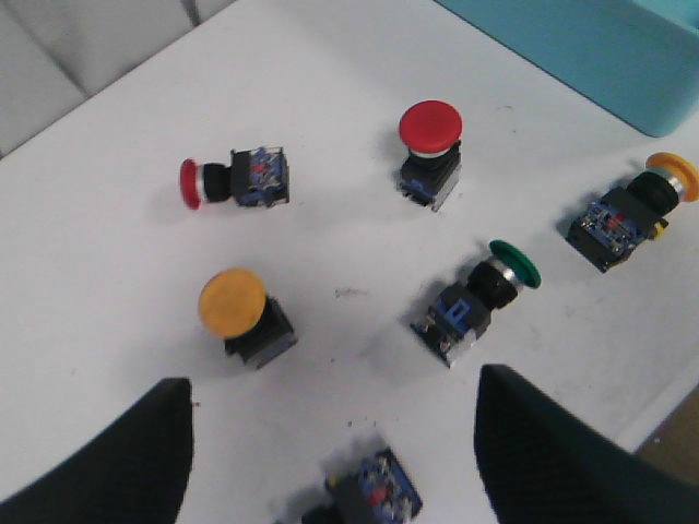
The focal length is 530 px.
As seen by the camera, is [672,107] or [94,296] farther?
[94,296]

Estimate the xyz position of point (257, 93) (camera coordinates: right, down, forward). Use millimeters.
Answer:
(-78, -121, 448)

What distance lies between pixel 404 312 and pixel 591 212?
5.14 inches

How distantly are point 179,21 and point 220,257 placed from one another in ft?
0.77

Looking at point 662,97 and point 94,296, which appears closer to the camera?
point 662,97

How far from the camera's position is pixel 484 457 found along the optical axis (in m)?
0.11

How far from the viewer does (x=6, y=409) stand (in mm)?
360

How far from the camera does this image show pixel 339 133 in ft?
1.38

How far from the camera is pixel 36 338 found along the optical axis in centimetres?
37.9

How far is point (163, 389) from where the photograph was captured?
0.328ft

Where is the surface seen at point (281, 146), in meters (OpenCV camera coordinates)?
(-0.050, -0.065, 0.384)

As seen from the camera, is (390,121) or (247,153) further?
(390,121)

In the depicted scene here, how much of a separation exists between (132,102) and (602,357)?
410mm

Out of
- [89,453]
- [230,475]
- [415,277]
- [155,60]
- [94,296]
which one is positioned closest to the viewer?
[89,453]

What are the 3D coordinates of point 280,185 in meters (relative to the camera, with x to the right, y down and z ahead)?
(-0.049, -0.037, 0.376)

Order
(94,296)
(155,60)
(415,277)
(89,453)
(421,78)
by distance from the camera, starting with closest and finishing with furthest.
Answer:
(89,453) < (415,277) < (94,296) < (421,78) < (155,60)

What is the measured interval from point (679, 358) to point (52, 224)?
0.44 meters

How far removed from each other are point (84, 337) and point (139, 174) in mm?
132

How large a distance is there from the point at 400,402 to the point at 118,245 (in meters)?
0.24

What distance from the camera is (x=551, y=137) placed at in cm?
38.9

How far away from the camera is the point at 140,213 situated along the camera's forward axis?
16.17 inches

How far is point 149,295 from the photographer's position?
1.249 feet

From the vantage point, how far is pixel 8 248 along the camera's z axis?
41.5 cm
